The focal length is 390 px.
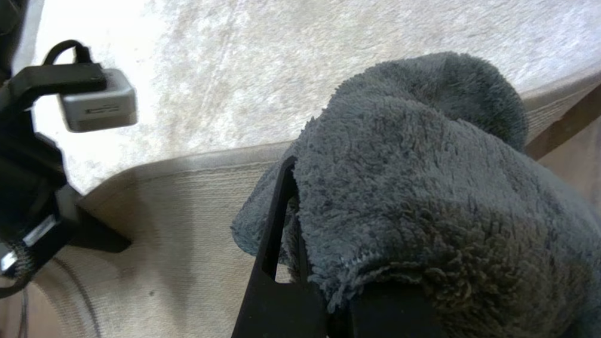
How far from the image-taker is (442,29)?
25.8cm

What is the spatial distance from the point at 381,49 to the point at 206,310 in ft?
0.822

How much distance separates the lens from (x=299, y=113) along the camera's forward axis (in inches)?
13.16

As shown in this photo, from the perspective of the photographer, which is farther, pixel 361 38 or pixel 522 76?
pixel 361 38

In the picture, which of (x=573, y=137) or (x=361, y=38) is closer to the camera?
(x=573, y=137)

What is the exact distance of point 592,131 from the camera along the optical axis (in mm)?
222

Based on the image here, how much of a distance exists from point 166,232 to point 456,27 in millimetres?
268

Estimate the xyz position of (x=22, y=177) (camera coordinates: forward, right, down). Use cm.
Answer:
(25.3, -18.8, 0.5)

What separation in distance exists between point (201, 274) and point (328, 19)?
238 millimetres

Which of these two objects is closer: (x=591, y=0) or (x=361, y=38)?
(x=591, y=0)

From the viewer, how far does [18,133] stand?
25.3 cm

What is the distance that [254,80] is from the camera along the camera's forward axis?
373 mm

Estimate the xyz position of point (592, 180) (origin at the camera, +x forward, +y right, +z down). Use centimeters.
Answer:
(21.8, 16.3, 0.6)

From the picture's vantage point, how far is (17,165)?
251 millimetres

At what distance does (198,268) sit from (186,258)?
0.013m

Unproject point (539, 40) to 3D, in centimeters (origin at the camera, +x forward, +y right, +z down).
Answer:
(22.6, 13.7, -7.4)

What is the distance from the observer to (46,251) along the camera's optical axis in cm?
26.2

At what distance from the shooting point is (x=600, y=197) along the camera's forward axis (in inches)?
8.46

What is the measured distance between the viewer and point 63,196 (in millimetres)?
274

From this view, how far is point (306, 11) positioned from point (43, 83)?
0.704ft

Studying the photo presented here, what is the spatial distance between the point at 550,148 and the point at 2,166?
0.342 m
